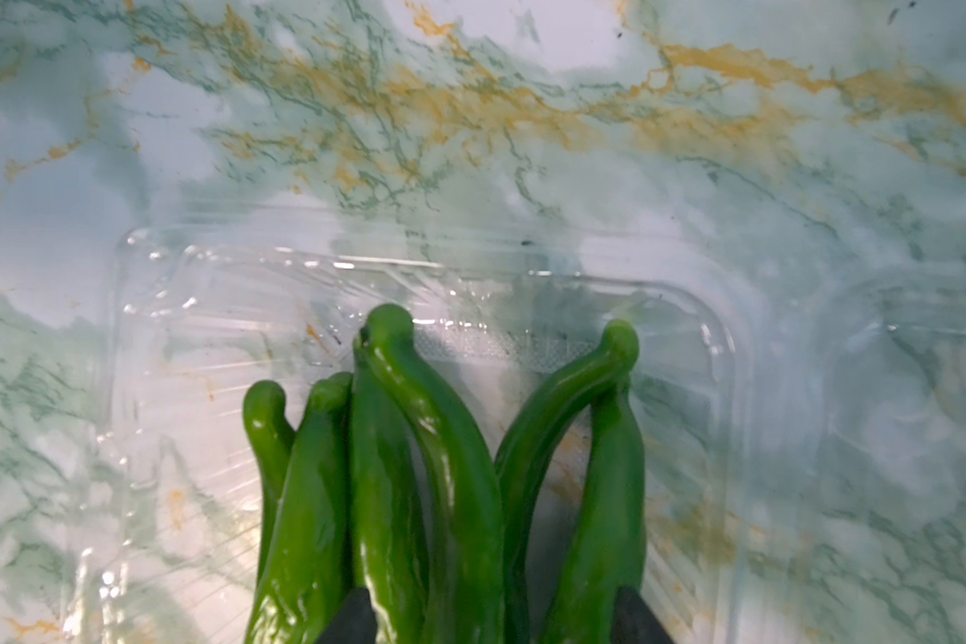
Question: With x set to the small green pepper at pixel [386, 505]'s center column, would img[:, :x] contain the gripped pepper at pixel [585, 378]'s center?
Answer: no

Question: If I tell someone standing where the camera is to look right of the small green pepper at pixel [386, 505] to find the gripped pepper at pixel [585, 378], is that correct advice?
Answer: yes

